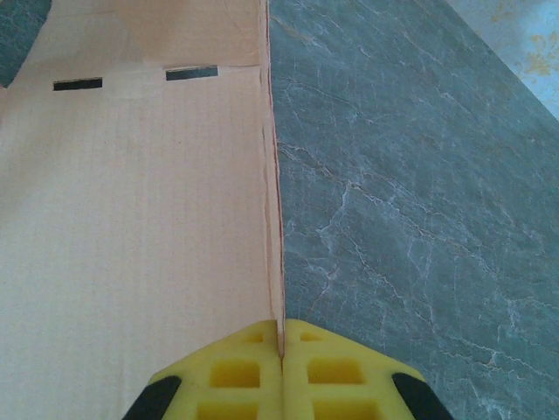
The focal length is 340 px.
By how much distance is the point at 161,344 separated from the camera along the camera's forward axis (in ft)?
0.38

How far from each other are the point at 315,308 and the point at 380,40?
23.7cm

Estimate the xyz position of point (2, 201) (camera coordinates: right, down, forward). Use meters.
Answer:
(-0.097, -0.002, 0.117)

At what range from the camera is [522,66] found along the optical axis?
0.39 metres

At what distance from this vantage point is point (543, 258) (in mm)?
279

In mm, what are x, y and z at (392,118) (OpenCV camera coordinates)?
(82, -66, 256)

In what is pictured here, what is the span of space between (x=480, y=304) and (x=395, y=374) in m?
0.20

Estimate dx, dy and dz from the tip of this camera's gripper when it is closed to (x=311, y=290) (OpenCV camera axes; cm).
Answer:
(1.4, 0.6, 7.7)

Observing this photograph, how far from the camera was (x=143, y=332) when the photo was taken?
116mm

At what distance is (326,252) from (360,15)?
0.22 m

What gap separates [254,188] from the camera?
142 millimetres

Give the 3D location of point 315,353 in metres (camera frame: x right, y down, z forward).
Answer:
(0.007, 0.031, 0.072)

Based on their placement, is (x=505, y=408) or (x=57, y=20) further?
(x=505, y=408)

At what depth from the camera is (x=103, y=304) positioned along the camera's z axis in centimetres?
11.6

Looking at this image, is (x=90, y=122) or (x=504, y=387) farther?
(x=504, y=387)

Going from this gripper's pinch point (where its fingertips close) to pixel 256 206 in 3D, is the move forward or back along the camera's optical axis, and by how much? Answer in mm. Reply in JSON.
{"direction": "forward", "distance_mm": 46}

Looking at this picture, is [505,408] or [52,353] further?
[505,408]

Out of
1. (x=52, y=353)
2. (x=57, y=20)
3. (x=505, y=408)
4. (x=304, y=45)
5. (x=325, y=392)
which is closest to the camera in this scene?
(x=325, y=392)

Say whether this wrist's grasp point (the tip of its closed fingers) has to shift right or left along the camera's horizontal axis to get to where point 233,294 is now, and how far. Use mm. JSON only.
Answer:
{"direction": "left", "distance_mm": 19}

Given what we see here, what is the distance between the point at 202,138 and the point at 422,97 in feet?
0.71

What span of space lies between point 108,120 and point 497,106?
1.194ft

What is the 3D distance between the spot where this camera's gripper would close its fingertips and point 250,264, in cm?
4.2

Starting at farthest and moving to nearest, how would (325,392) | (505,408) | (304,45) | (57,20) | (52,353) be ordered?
1. (304,45)
2. (505,408)
3. (57,20)
4. (52,353)
5. (325,392)

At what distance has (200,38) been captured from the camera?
15.7cm

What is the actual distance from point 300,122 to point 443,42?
0.765ft

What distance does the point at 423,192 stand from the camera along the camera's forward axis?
0.24 m

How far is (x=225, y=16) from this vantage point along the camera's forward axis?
159 millimetres
